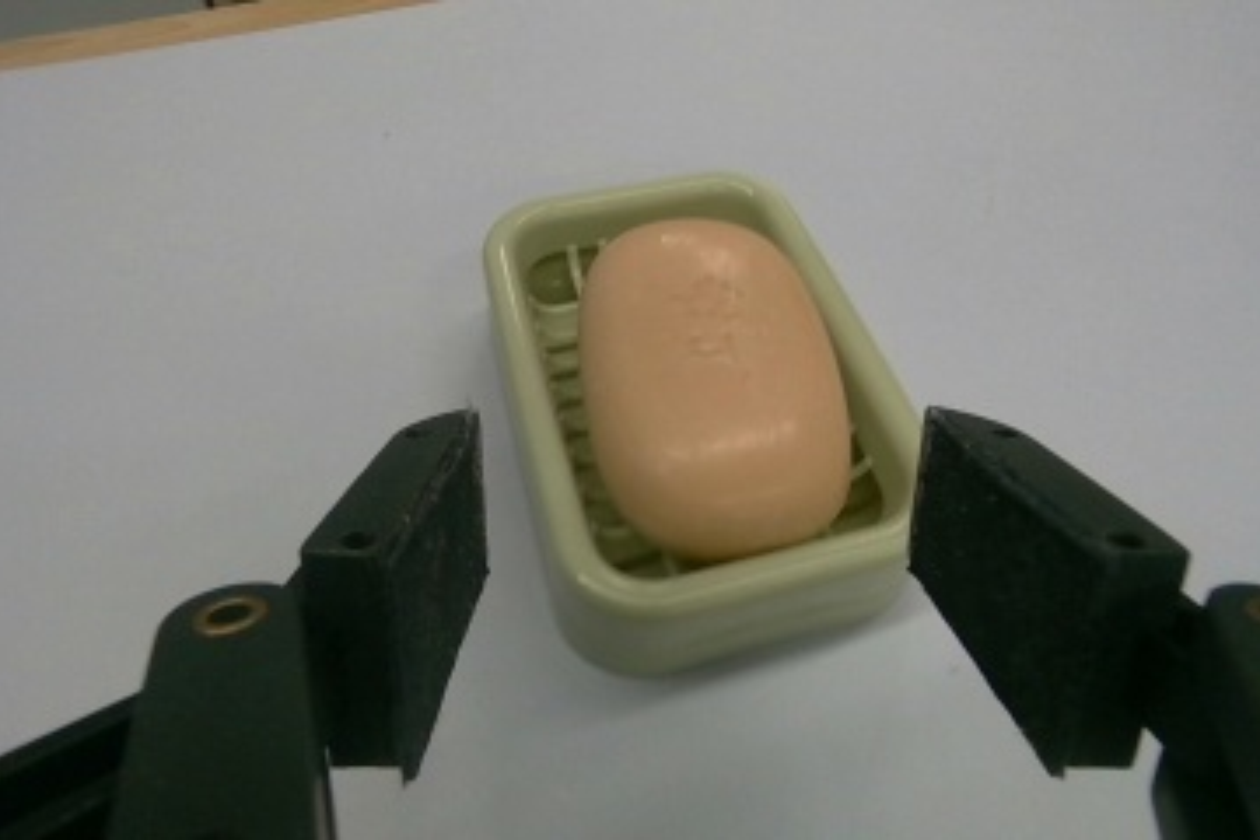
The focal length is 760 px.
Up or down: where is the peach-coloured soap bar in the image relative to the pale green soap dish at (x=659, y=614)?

up

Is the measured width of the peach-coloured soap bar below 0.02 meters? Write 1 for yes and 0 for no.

0

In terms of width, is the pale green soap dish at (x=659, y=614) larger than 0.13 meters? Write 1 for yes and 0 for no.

0

